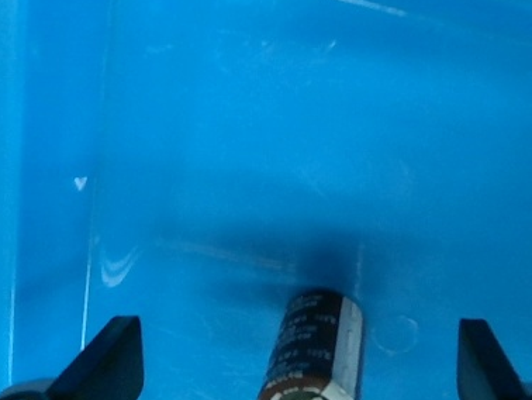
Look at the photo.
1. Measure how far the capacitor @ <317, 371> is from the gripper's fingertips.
1.2 cm
